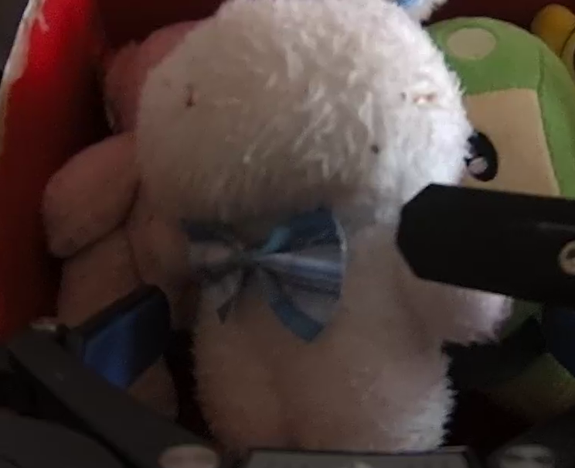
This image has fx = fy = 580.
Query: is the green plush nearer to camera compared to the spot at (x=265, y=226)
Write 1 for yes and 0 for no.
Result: 0
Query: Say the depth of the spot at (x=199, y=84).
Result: Somewhere near 11 centimeters.
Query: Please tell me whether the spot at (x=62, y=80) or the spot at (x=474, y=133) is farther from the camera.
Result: The spot at (x=62, y=80) is the more distant one.
